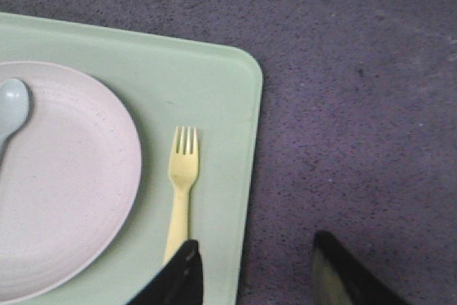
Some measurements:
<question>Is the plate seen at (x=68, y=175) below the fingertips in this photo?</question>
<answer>no</answer>
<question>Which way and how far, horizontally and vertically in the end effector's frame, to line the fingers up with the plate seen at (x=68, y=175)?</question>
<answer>left: 0.161 metres, down: 0.065 metres</answer>
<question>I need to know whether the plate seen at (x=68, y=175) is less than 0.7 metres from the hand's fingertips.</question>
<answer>yes</answer>
